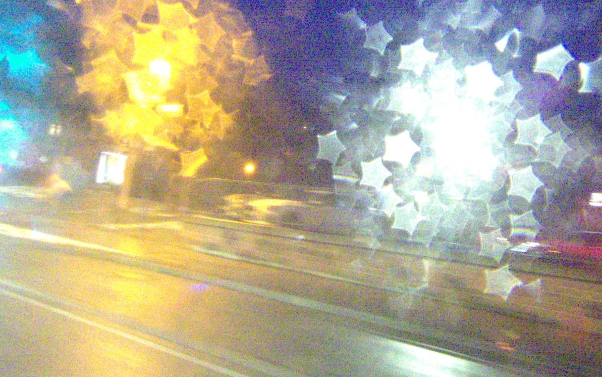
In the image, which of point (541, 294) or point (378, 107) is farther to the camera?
point (378, 107)

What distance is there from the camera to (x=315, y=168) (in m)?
49.1

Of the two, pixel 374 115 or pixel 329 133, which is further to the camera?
pixel 329 133

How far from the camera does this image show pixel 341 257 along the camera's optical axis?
35.8 feet

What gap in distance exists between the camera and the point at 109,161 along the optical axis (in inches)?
1154

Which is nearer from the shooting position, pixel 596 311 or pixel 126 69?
pixel 596 311

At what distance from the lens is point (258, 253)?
480 inches

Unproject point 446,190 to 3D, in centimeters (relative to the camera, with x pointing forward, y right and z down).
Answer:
(5218, 1561, 21)

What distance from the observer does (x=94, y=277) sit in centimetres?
857

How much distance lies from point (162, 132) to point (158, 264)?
21.3 feet

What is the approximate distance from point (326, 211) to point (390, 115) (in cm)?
343

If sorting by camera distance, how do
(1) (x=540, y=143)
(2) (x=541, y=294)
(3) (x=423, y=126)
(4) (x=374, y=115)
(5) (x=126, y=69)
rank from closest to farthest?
(2) (x=541, y=294), (4) (x=374, y=115), (3) (x=423, y=126), (5) (x=126, y=69), (1) (x=540, y=143)

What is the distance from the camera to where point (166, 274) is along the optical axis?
31.4 feet

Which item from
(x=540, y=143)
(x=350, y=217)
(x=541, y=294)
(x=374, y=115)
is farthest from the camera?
(x=540, y=143)

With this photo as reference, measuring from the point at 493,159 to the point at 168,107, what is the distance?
42618mm

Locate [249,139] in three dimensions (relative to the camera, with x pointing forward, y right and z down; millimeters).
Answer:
(24126, -2436, -2217)

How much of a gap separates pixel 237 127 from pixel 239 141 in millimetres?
962

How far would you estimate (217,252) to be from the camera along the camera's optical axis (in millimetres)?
12876

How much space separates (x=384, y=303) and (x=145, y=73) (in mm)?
14476

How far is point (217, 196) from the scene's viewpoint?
1338 cm

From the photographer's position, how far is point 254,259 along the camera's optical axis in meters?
12.2

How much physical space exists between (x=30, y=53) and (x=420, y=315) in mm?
11735

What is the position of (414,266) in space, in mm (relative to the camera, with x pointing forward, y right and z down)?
(9968, 2328, 1523)
